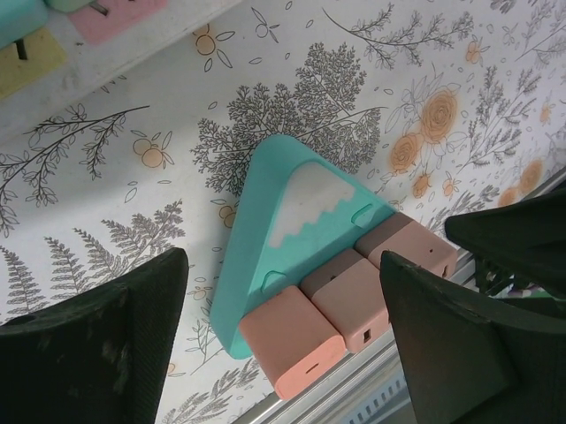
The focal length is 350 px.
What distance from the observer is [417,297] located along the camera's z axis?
0.342ft

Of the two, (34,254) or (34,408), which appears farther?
(34,254)

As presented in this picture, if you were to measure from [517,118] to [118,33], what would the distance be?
0.341m

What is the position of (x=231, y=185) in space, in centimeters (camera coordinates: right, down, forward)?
(-2.8, -1.6, 20.2)

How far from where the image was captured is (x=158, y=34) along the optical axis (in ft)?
0.430

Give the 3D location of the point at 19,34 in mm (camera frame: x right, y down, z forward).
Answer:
(-80, -55, 105)

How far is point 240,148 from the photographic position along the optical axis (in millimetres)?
197

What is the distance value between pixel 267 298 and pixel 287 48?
13.7 centimetres

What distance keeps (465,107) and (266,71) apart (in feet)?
0.594

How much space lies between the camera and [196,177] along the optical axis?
190mm

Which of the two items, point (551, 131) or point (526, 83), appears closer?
point (526, 83)

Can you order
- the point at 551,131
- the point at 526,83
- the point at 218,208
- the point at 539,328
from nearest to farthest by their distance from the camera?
the point at 539,328, the point at 218,208, the point at 526,83, the point at 551,131

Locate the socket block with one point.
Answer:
[292, 212]

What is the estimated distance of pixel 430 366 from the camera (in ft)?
0.316

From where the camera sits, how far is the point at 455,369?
0.267 ft

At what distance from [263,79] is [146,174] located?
81mm

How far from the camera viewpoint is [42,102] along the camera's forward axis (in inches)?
4.78

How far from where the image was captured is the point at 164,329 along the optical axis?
12.0 cm
